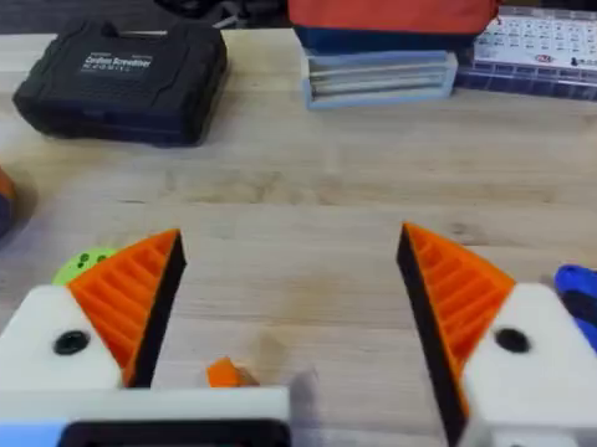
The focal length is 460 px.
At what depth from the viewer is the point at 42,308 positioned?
0.423 ft

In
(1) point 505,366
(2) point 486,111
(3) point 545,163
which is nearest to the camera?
(1) point 505,366

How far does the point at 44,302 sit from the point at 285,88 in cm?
51.5

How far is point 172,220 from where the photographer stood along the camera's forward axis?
1.659ft

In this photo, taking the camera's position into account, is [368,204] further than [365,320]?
Yes

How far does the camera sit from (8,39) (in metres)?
0.701

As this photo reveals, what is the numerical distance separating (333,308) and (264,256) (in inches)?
3.59

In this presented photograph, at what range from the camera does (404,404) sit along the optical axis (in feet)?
1.295

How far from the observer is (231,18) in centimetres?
153.9

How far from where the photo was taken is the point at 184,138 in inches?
21.31

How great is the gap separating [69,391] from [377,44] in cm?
51.8

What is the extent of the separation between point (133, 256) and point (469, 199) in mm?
415

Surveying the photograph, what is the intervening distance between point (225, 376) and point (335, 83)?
363mm

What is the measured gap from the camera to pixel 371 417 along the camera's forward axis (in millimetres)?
390

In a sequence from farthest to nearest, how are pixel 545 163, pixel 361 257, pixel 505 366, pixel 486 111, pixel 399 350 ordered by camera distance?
pixel 486 111
pixel 545 163
pixel 361 257
pixel 399 350
pixel 505 366

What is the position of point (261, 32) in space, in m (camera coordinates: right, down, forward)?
(-0.054, -0.282, 0.664)

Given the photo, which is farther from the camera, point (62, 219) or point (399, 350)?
point (62, 219)

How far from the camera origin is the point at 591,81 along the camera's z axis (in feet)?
1.735

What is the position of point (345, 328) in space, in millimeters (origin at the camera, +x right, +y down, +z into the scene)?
(44, 99, 432)

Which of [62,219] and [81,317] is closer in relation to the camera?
[81,317]

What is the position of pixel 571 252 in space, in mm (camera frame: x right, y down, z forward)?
(268, 29, 456)

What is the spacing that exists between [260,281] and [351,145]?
200 millimetres

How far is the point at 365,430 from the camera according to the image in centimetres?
38.6
